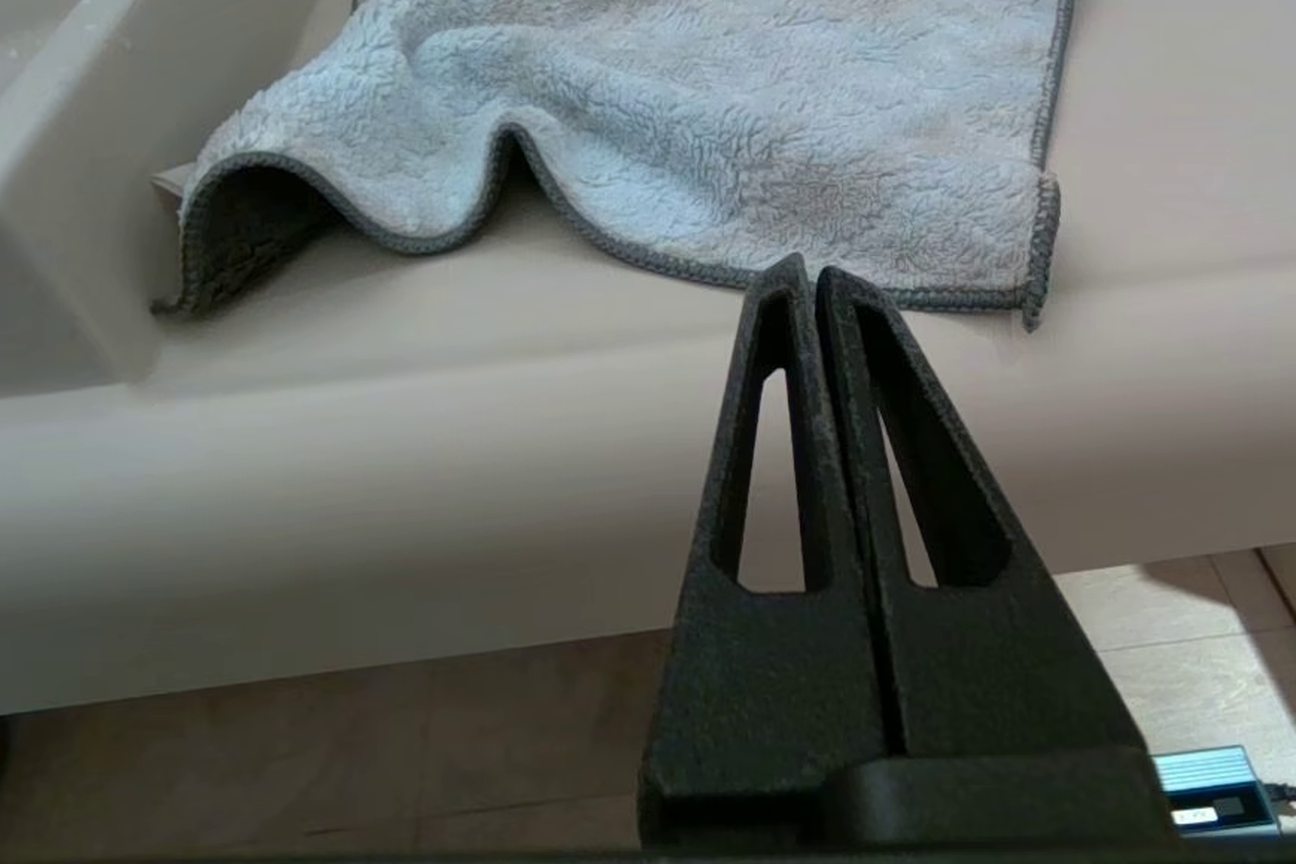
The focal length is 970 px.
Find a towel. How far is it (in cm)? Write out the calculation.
Location: (778, 131)
Endpoints: (247, 103), (1051, 118)
Size in the image = sqrt((1051 - 247)**2 + (118 - 103)**2) = 804 px
Actual size ~ 21.4 cm
Depth = focal length * actual size / size in the image = 970 * 21.4 / 804 = 25.8 cm
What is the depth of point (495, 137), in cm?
24.1
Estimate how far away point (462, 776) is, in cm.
90.8
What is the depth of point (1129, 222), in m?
0.24
